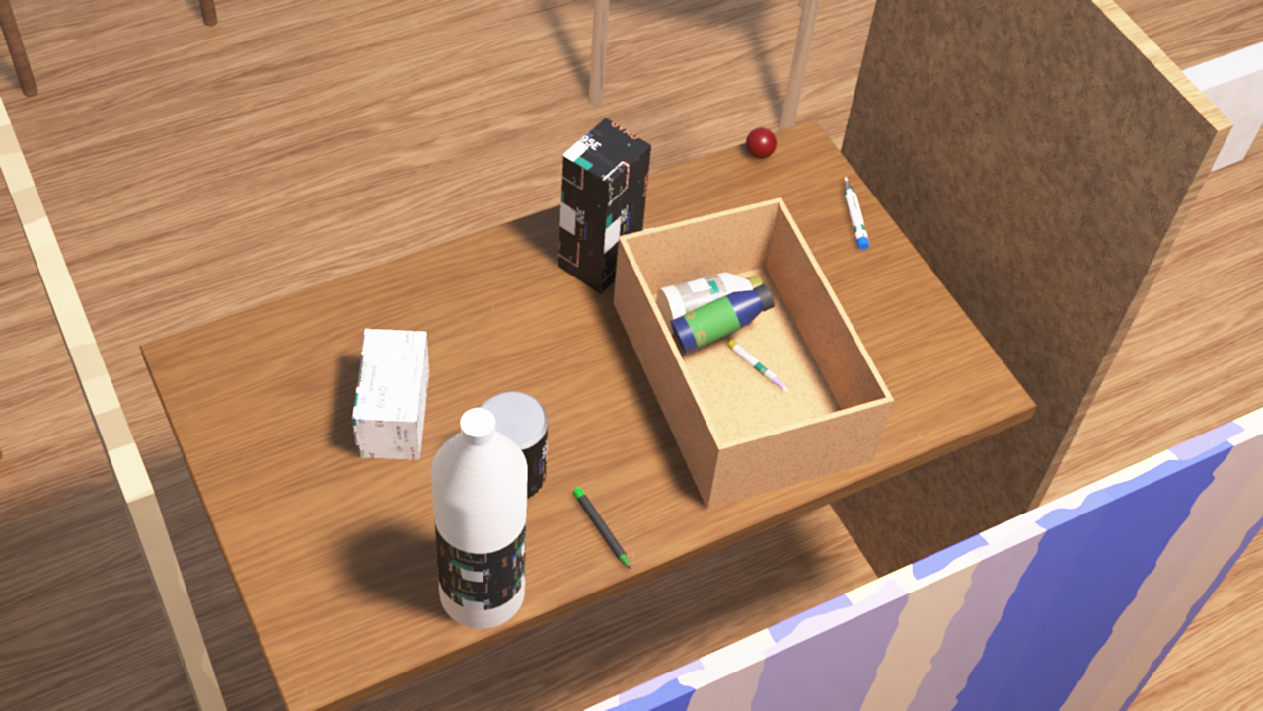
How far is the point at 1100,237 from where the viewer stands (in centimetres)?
174.9

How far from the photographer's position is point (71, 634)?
2437 millimetres

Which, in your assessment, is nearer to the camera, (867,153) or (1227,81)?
(867,153)

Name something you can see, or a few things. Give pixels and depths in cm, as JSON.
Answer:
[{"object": "marker", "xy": [855, 216], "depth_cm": 199.6}, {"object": "box", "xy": [391, 394], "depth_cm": 171.8}]

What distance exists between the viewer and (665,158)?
3.102m

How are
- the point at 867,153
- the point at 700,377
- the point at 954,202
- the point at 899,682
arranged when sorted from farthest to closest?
the point at 867,153 → the point at 954,202 → the point at 700,377 → the point at 899,682

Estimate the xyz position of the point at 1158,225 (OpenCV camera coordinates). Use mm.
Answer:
(542, -133, 1654)

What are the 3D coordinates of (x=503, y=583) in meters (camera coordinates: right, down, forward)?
(-0.126, 0.224, 1.582)

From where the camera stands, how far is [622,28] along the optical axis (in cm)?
331.3

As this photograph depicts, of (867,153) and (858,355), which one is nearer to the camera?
(858,355)

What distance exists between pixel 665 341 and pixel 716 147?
1448 millimetres

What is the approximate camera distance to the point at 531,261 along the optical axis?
1939 mm

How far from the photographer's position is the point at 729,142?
3.138 metres

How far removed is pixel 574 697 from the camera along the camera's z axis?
2427mm

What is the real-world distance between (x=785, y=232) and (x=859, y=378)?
0.682 feet

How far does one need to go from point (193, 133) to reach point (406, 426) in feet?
5.122

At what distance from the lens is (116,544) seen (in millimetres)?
2532

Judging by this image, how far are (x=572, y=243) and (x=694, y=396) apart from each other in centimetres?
29.2
